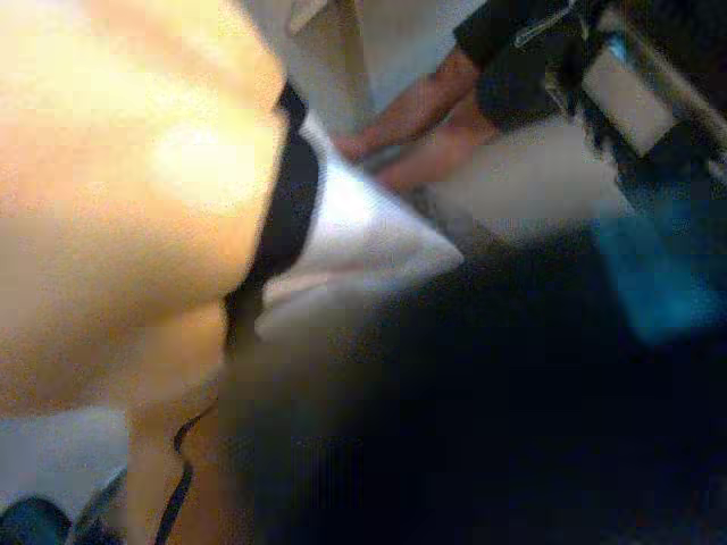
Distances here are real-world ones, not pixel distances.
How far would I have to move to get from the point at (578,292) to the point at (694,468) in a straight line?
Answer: approx 2.6 cm
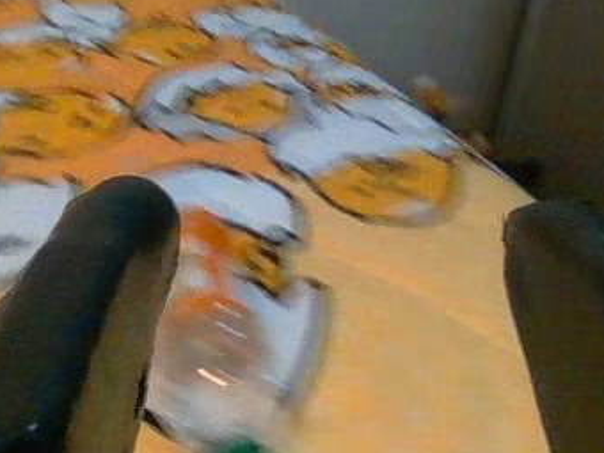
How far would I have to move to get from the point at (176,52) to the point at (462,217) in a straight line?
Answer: approx 41.5 cm
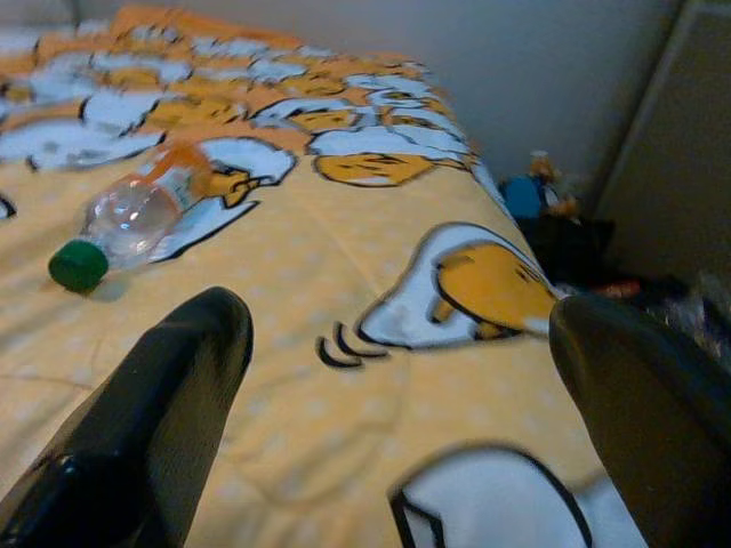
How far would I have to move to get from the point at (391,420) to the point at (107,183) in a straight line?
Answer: approx 31.4 cm
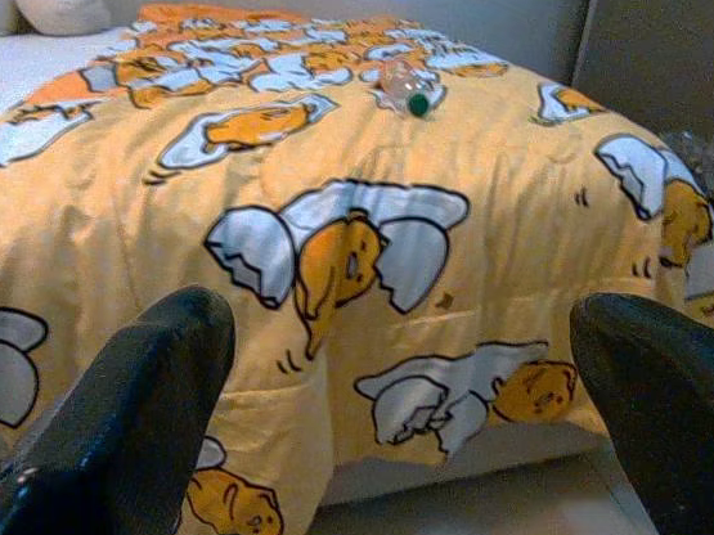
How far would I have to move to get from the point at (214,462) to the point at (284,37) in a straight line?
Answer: approx 99.7 cm
